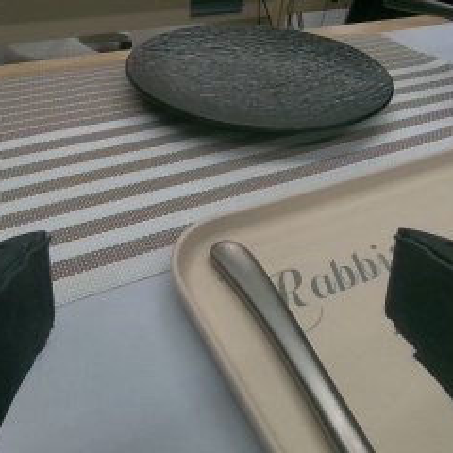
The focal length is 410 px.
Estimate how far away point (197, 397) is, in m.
0.15
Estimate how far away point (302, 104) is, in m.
0.31
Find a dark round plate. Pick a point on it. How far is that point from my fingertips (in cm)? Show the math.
Where the fingertips would meet: pixel (213, 252), depth ≈ 11.4 cm
Dark round plate: pixel (259, 78), depth ≈ 34.4 cm
Ahead = object depth - fingertip depth = 34.4 - 11.4 = 23.0 cm
Right of the fingertips ≈ 5.8 cm
Down from the fingertips ≈ -13.2 cm
Distance = sqrt(ahead^2 + right^2 + down^2) = sqrt(23.0^2 + 5.8^2 + (-13.2)^2) = 27.1 cm
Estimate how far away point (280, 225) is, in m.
0.21
